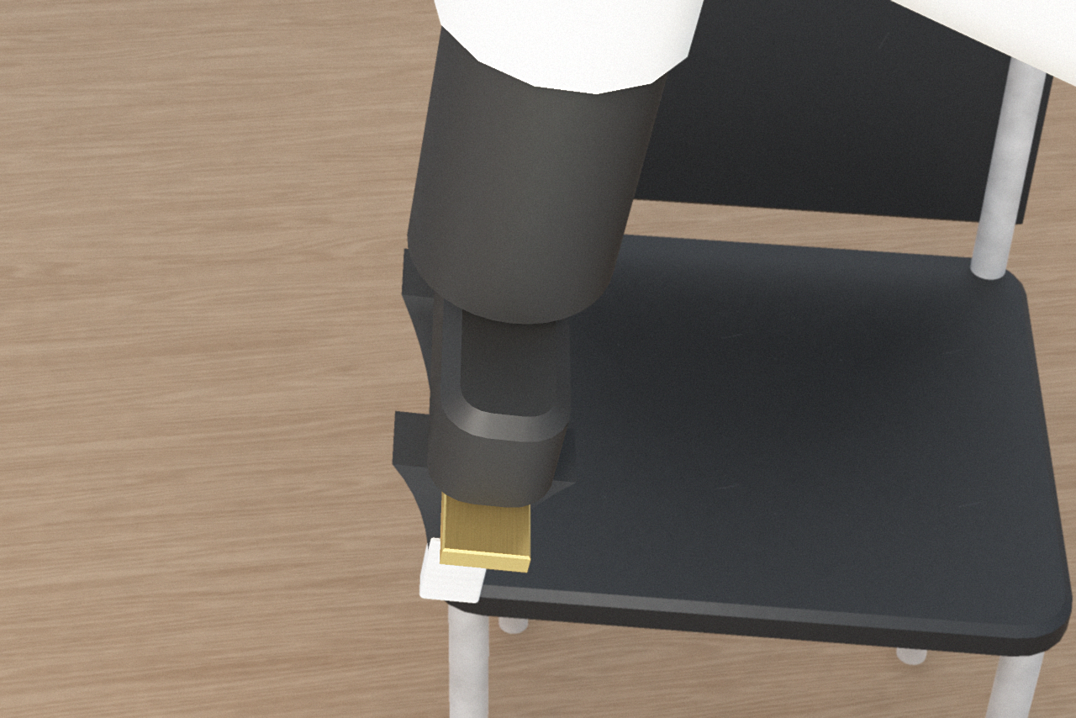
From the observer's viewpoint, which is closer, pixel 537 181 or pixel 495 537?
pixel 537 181

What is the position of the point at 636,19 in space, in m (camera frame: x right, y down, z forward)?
(0.019, -0.066, 0.407)

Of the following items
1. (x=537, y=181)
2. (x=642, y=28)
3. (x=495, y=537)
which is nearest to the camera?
(x=642, y=28)

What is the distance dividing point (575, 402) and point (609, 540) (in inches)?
5.75

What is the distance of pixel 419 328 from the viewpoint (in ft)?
1.768

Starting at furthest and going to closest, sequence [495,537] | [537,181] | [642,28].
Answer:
[495,537] → [537,181] → [642,28]

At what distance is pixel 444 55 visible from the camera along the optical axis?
43.8cm

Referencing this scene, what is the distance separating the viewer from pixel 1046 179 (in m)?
2.594

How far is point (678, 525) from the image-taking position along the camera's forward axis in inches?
57.19

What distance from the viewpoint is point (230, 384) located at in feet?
7.423

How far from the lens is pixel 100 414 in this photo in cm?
222.1

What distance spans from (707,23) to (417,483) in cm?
110.7

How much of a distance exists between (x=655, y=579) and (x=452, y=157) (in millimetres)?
989

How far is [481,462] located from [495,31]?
10.2 centimetres

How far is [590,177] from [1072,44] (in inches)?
6.75

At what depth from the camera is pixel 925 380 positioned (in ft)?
5.177

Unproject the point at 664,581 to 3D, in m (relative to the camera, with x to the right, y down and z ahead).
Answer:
(0.086, 0.150, 1.411)

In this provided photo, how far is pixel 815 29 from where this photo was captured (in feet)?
5.114

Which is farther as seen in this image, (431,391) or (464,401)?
(431,391)

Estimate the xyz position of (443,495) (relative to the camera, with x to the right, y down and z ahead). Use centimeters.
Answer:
(-2.2, 3.2, 48.3)

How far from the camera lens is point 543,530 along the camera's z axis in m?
1.446

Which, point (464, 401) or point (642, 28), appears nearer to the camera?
point (642, 28)

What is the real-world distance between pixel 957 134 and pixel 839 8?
0.146 meters
